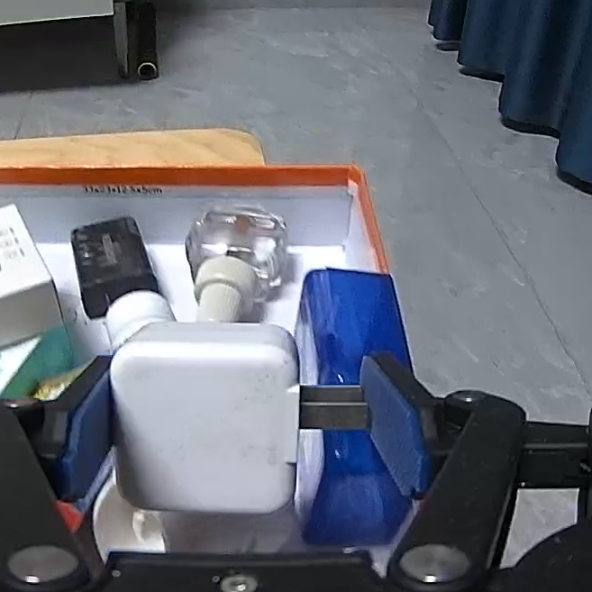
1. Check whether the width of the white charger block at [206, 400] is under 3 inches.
Yes
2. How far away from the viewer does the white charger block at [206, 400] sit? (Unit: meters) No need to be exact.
Around 0.11 meters
